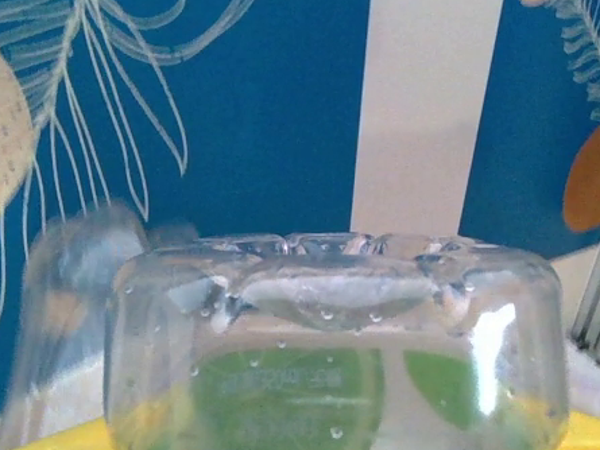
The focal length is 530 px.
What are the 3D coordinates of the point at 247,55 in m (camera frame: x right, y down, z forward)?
(-0.033, -0.107, 0.337)

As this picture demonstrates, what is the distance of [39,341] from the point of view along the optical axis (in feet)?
1.198

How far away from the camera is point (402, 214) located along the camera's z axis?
461 mm

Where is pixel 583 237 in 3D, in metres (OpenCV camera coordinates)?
(0.340, 0.015, 0.614)

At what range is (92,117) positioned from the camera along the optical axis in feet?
1.032

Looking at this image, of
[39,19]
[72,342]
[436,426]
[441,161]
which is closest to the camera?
[436,426]

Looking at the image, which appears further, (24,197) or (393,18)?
(393,18)

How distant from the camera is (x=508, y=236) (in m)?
0.545

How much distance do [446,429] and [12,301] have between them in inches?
13.68

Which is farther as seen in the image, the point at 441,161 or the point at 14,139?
the point at 441,161

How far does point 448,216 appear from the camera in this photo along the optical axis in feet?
1.603

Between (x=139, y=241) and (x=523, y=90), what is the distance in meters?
0.346

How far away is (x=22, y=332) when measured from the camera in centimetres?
35.7

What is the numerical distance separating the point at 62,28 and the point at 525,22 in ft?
1.134

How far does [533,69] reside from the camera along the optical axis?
1.479 feet

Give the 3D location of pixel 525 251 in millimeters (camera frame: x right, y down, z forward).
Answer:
(228, 27, 523)

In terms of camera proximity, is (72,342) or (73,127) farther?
(72,342)

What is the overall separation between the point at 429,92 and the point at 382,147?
0.189 ft

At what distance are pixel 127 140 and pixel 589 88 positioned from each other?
42.9cm

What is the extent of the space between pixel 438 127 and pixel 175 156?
0.711 feet

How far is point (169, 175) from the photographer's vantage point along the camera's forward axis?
0.352 metres

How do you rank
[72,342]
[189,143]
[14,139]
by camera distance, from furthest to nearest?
[72,342] > [189,143] > [14,139]

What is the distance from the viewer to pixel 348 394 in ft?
0.196
